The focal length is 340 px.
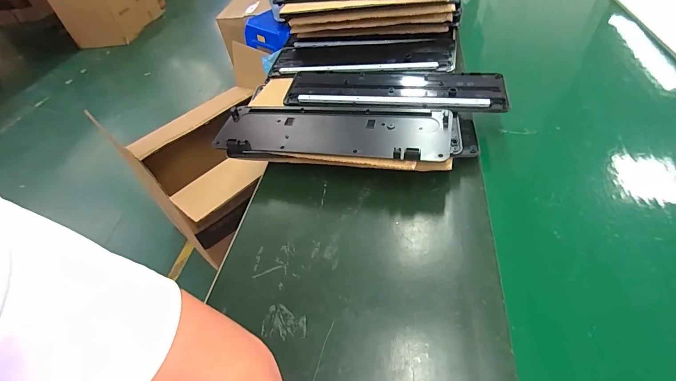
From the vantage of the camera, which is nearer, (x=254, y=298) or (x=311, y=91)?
(x=254, y=298)

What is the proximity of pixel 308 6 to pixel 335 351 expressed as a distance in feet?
2.081

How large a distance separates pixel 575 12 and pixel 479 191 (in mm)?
1834

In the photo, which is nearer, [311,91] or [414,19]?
[311,91]

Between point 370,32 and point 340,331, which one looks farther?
point 370,32

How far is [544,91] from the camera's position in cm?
201.4

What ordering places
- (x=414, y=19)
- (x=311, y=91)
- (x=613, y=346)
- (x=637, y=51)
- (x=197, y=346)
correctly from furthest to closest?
(x=637, y=51), (x=414, y=19), (x=311, y=91), (x=613, y=346), (x=197, y=346)

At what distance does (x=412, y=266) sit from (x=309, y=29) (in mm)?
530

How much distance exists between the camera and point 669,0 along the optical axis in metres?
1.472

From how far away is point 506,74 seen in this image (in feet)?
7.147

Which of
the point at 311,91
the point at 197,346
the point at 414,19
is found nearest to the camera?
the point at 197,346

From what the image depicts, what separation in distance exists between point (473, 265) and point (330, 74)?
411mm

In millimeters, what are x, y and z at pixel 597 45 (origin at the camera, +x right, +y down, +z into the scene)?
(1297, -727, 1692)

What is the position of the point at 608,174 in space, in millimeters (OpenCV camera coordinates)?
(382, -22, 477)

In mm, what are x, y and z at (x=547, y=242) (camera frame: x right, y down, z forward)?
(261, 65, 421)

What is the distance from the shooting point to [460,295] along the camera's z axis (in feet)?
1.211

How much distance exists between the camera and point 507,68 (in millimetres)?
2138

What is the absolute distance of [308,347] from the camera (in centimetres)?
35.1

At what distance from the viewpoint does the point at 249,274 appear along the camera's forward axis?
422 millimetres

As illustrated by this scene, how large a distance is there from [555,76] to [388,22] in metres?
1.765

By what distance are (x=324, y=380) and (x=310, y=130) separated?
344 mm

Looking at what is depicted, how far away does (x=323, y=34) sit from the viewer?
2.330 feet

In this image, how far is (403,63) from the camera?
0.608 metres
